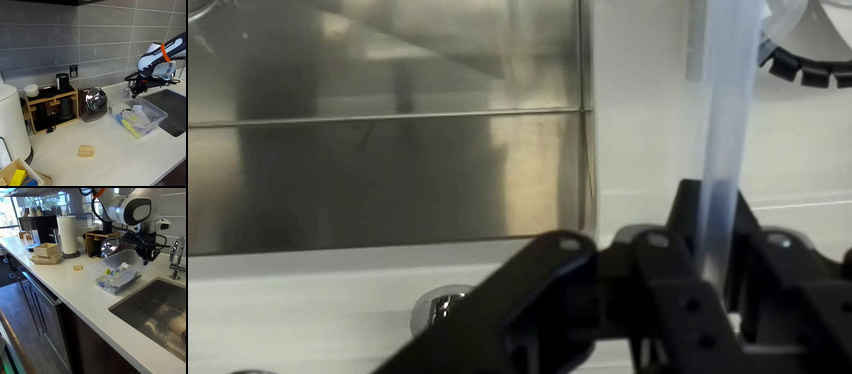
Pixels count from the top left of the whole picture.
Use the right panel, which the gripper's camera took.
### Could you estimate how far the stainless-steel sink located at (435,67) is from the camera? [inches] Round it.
Approx. 17 inches

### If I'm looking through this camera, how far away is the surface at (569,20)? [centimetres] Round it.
Approx. 40 centimetres

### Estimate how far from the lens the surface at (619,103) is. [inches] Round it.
Approx. 10 inches

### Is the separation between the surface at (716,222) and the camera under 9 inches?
Yep

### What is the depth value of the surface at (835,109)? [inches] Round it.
Approx. 10 inches

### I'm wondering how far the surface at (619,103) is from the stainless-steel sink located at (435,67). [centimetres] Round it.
Approx. 21 centimetres

